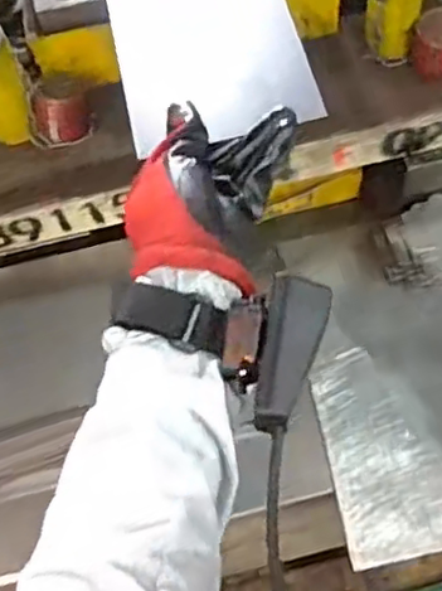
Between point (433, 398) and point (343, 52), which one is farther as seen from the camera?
point (433, 398)

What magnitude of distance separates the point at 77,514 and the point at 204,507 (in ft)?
0.177

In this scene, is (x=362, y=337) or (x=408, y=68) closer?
(x=408, y=68)

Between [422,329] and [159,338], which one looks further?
[422,329]

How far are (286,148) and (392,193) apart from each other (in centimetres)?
21.6

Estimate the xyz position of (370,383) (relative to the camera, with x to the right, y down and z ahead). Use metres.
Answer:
(0.117, 0.066, 0.607)

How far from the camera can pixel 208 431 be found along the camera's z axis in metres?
0.363

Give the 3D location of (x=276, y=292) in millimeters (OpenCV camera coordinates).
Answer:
(27, -2, 370)

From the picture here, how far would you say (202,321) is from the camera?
373mm

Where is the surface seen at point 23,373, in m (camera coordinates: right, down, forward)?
(-0.156, 0.059, 0.633)

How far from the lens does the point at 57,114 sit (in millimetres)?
551

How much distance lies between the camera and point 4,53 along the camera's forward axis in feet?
1.679

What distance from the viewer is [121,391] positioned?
36.8 centimetres

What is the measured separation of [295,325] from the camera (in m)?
0.373

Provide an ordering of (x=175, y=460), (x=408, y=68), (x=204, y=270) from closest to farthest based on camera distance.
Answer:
(x=175, y=460)
(x=204, y=270)
(x=408, y=68)

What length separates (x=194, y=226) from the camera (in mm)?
394

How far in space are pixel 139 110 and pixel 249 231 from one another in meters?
0.199

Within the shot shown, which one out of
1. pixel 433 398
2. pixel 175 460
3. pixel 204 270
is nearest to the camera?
pixel 175 460

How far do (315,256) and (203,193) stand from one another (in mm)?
267

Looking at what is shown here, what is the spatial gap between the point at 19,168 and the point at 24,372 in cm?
16.3

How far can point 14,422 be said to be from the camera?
621 millimetres

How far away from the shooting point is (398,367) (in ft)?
2.099

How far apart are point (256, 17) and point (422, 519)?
375 mm
